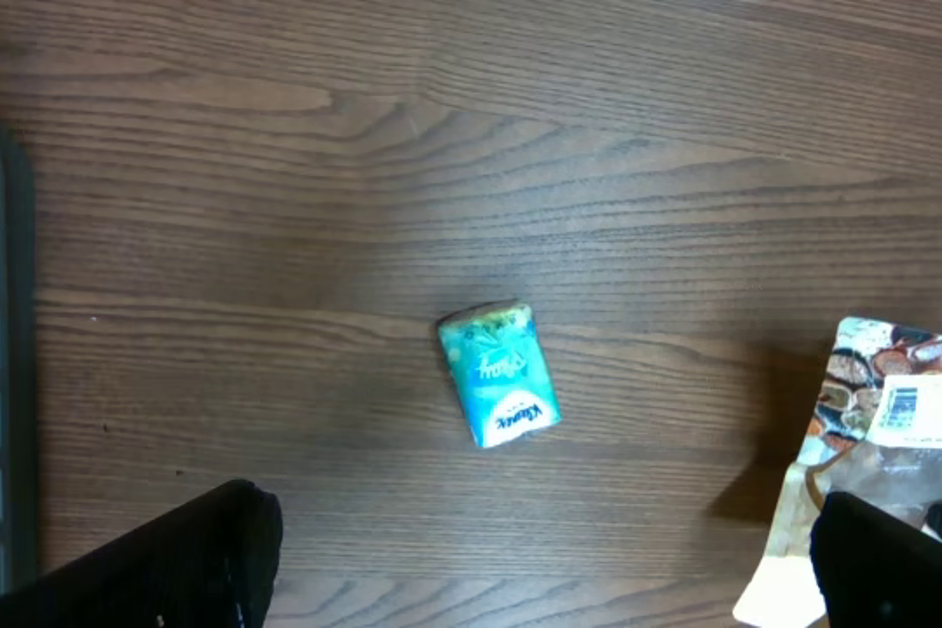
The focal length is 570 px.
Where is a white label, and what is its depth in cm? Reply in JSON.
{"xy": [925, 419], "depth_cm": 26.7}
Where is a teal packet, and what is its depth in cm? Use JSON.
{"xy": [491, 342], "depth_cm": 31.0}
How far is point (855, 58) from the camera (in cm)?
36.4
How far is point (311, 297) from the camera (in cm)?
32.0
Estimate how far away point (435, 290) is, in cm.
33.1
